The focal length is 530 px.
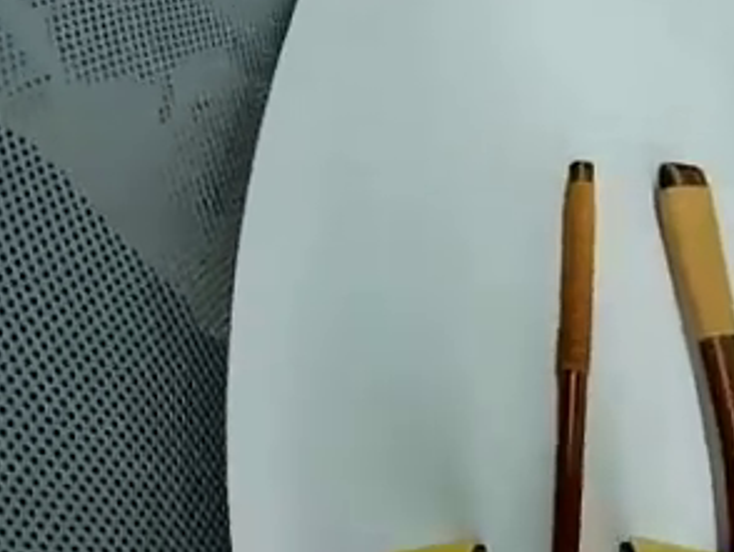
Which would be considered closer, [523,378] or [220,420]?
[523,378]

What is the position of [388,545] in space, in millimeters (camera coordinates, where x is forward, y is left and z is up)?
(126, -2, -70)

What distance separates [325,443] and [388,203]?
0.07 metres

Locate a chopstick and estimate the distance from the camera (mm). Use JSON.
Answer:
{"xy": [570, 478], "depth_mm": 116}

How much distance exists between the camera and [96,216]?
0.16 meters

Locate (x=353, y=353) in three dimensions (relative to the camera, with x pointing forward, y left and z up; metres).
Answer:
(0.149, 0.004, -0.022)

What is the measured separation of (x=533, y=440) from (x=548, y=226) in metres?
0.06

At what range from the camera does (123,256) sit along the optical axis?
0.16m

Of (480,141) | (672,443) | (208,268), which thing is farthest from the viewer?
(208,268)

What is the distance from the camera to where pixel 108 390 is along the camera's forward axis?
0.489ft

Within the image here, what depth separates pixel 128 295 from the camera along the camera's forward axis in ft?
0.53

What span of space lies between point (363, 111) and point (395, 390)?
0.10 meters

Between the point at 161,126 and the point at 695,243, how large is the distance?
183mm

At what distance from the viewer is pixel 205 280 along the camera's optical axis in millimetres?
188

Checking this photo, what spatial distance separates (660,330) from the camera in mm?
123

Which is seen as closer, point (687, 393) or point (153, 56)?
point (687, 393)

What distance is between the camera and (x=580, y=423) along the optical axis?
121 millimetres

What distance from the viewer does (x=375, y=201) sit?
0.17 metres
